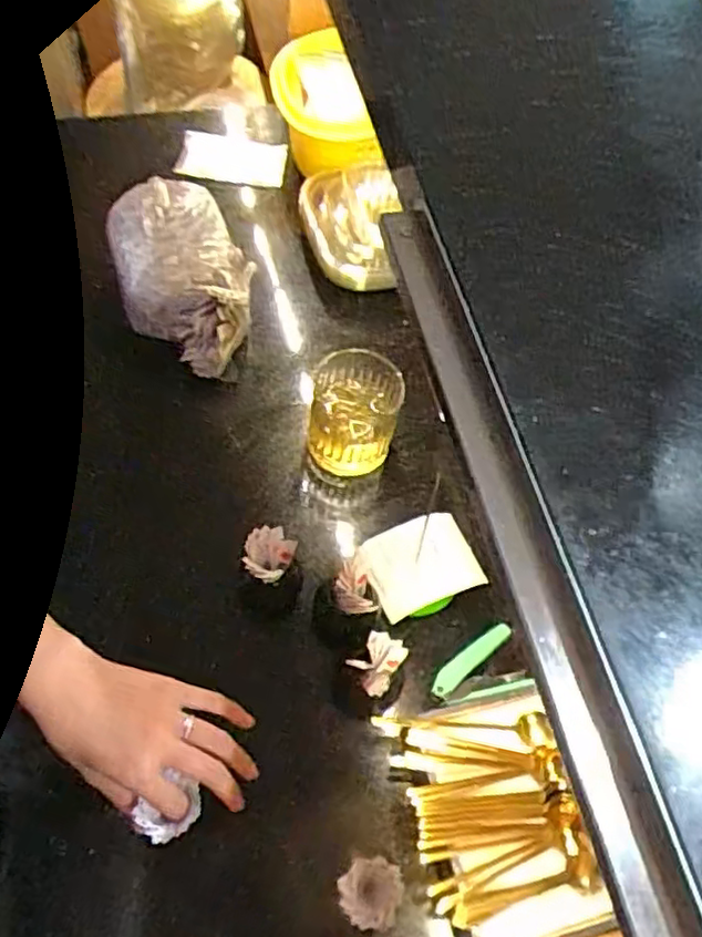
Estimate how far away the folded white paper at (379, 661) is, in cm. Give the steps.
Endpoints: (402, 640), (361, 687)
Physical size ≈ 4.9 cm
Size in the image = √((402 - 361)² + (687 - 640)²) = 62 px
Focal length ≈ 740 px
Distance from the camera = focal length × physical size / size in the image = 740 × 4.9 / 62 = 58.5 cm
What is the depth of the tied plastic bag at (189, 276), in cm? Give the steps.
Endpoints: (126, 191), (230, 362)
Physical size ≈ 20.0 cm
Size in the image = √((230 - 126)² + (362 - 191)²) = 200 px
Distance from the camera = focal length × physical size / size in the image = 740 × 20.0 / 200 = 74.0 cm
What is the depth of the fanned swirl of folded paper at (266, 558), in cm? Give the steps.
Endpoints: (267, 525), (267, 584)
Physical size ≈ 4.9 cm
Size in the image = 584 - 525 = 59 px
Distance from the camera = focal length × physical size / size in the image = 740 × 4.9 / 59 = 61.5 cm
